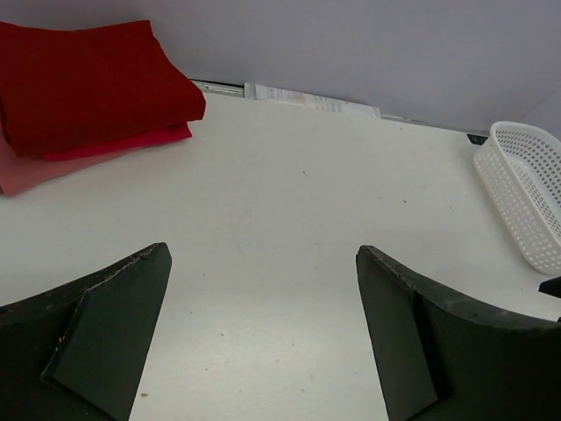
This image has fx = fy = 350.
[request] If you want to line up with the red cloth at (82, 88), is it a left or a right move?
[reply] left
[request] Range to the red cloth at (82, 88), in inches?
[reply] 17.3
